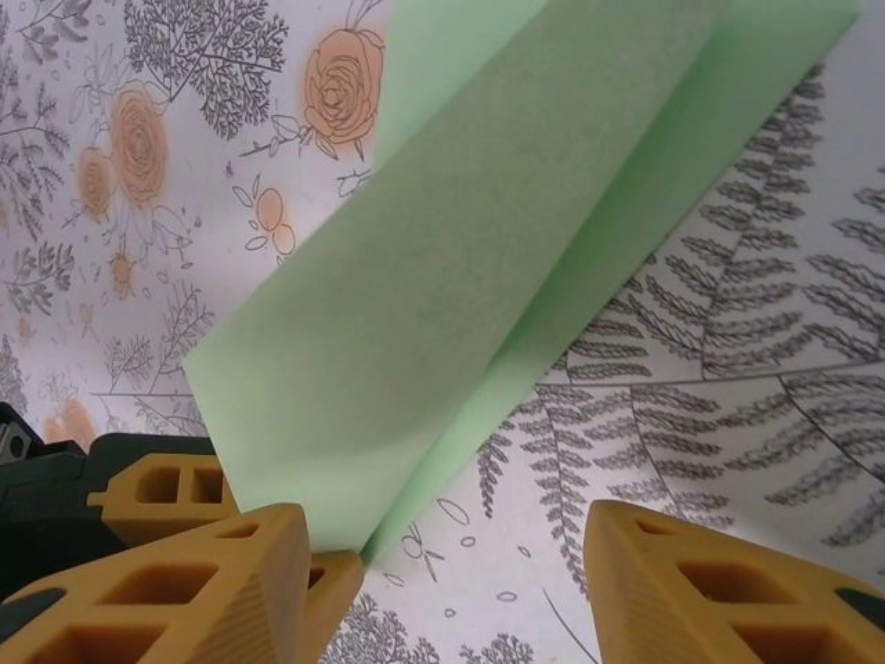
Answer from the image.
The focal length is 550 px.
To grasp the pale green paper at pixel x=542, y=148, the jaws have to slide right.
From the wrist cam's viewpoint, getting the tool on the pale green paper at pixel x=542, y=148 means going up.
